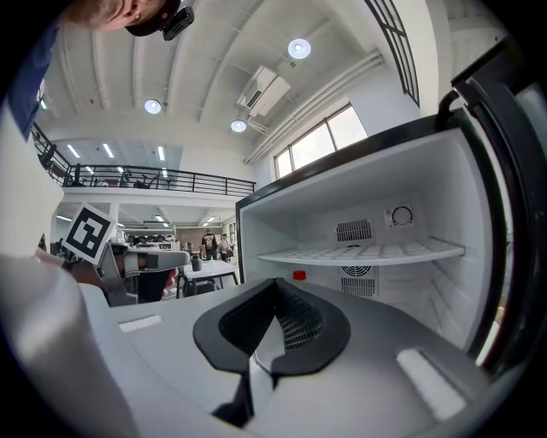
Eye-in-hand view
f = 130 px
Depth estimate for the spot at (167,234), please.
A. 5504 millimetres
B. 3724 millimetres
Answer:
B.
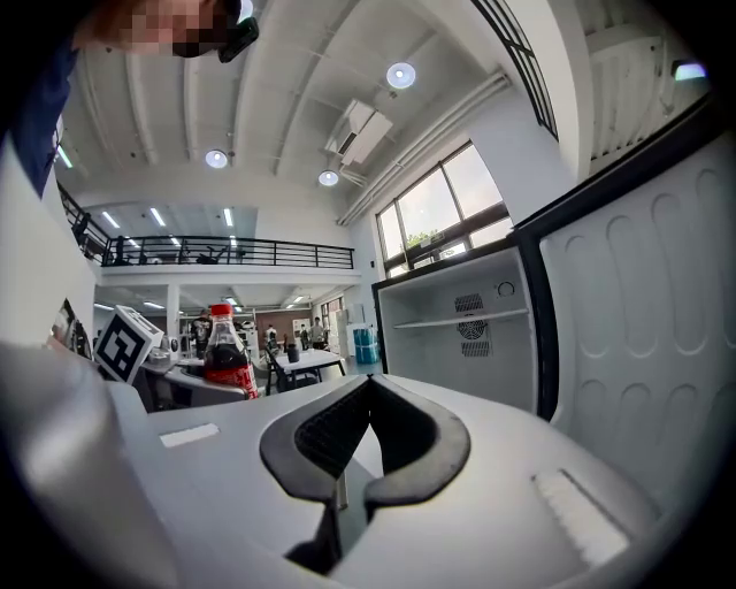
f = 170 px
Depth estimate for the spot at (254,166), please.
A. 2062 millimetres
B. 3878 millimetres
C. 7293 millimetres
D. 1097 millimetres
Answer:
B.
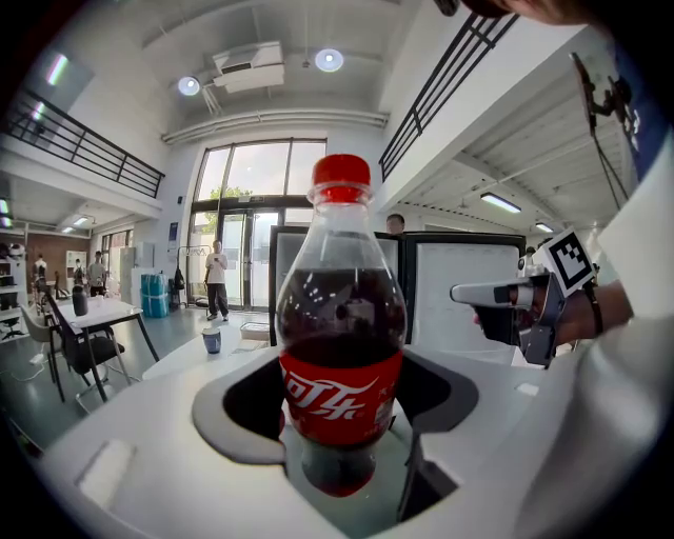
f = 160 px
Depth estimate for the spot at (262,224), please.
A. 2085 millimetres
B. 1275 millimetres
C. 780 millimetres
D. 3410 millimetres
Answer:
D.
